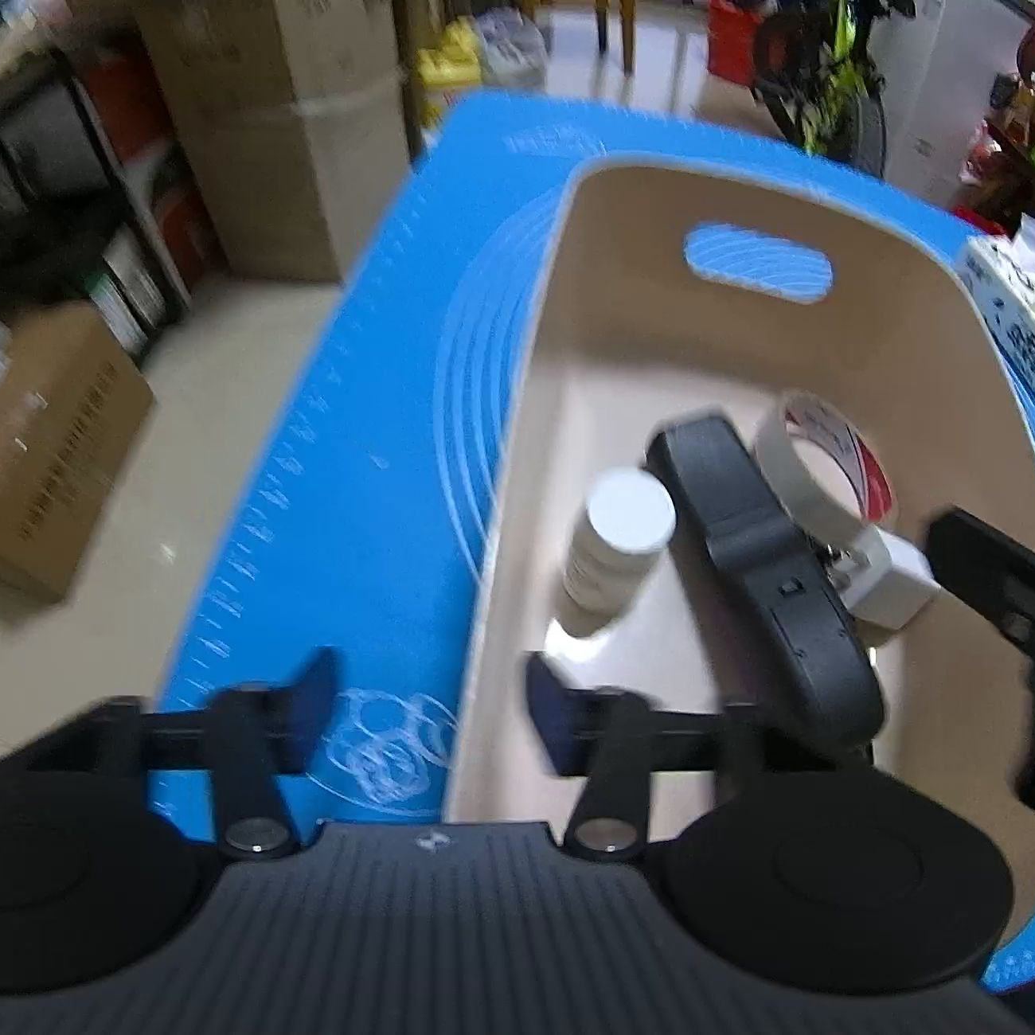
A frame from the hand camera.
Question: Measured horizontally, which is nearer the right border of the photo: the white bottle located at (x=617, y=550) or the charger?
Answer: the charger

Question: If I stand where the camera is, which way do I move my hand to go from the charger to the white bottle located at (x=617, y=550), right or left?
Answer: left

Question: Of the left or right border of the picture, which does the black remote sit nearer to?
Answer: right

